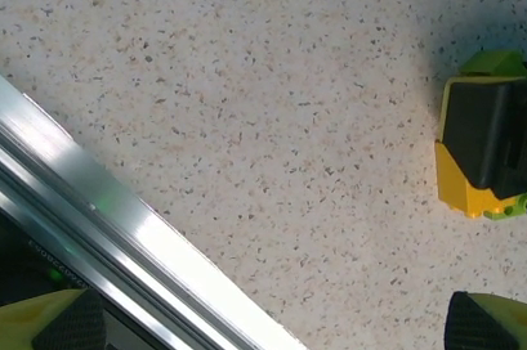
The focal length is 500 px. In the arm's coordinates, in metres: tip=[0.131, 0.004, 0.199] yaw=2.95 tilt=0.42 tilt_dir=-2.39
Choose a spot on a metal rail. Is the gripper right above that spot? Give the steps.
Metal rail: pixel (49, 198)
Going straight down, the gripper lands at: (190, 148)
Error right in the image ~ -0.076 m
Error up in the image ~ -0.025 m
Image right, in the arm's axes = (cos(yaw), sin(yaw)) = (cos(2.95), sin(2.95)) = (-0.982, 0.190)
Image up, in the arm's axes = (-sin(yaw), cos(yaw)) = (-0.190, -0.982)
Move = error right * image right + error up * image up = -0.076 * (-0.982, 0.190) + (-0.025) * (-0.190, -0.982) = (0.079, 0.010) m
Target = tip + move = (0.131, 0.004) + (0.079, 0.010) = (0.210, 0.014) m
Distance to move = sqrt(0.079**2 + 0.010**2) = 0.080 m
Lined up (within 0.02 m)? 0.080 >= 0.02, so no
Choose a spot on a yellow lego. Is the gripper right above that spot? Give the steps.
Yellow lego: pixel (461, 192)
Going straight down, the gripper lands at: (190, 148)
Error right in the image ~ 0.153 m
Error up in the image ~ -0.027 m
Image right, in the arm's axes = (cos(yaw), sin(yaw)) = (cos(2.95), sin(2.95)) = (-0.982, 0.190)
Image up, in the arm's axes = (-sin(yaw), cos(yaw)) = (-0.190, -0.982)
Move = error right * image right + error up * image up = 0.153 * (-0.982, 0.190) + (-0.027) * (-0.190, -0.982) = (-0.145, 0.056) m
Target = tip + move = (0.131, 0.004) + (-0.145, 0.056) = (-0.014, 0.060) m
Distance to move = sqrt((-0.145)**2 + 0.056**2) = 0.155 m
Lined up (within 0.02 m)? 0.155 >= 0.02, so no
